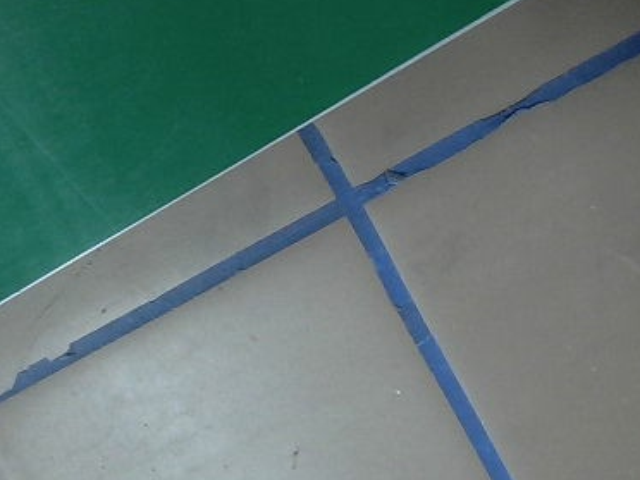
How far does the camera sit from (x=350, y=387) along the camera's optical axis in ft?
1.408

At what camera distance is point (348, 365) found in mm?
427

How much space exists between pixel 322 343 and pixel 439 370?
0.209 feet

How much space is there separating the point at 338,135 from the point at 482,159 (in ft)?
0.240

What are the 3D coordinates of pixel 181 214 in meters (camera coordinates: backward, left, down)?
(-0.415, 0.073, -0.014)

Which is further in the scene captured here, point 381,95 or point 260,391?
point 260,391

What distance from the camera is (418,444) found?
43.3cm

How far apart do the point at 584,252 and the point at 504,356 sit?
67 mm

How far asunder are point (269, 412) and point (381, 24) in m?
0.219

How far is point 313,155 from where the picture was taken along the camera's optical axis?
40.6 centimetres

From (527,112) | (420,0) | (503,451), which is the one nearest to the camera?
(420,0)

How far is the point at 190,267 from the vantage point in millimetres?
421

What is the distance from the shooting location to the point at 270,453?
0.439 metres

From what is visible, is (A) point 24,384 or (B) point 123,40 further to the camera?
(A) point 24,384

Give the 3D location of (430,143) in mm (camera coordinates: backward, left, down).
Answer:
(-402, -55, -48)

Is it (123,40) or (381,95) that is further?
(381,95)

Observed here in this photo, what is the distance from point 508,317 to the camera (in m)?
0.417

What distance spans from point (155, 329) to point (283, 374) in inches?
2.89

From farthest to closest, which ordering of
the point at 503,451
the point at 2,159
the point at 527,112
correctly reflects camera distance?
the point at 503,451 > the point at 527,112 > the point at 2,159

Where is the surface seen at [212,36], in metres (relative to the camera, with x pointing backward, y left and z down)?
(-0.328, 0.044, -0.084)

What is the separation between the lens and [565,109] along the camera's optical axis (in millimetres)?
396

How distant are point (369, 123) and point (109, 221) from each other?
0.140 metres

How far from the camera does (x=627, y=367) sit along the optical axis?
0.419 m
